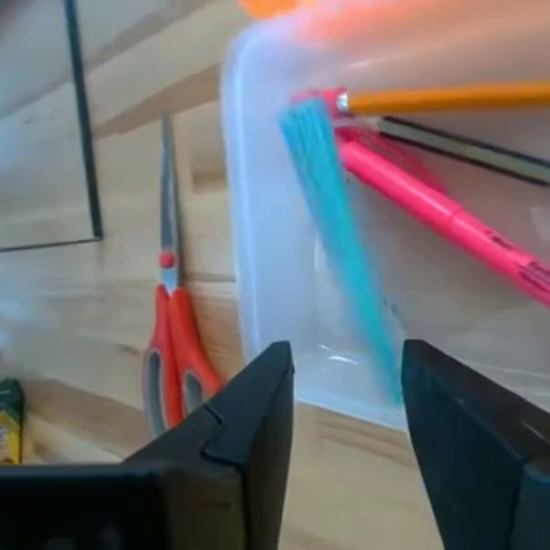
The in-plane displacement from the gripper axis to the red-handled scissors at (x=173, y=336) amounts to 8.8 centimetres left and 7.5 centimetres down.
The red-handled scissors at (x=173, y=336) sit 28.1 centimetres from the camera.
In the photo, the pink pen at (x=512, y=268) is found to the right of the gripper.
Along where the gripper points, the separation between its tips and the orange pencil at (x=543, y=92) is 5.9 centimetres.
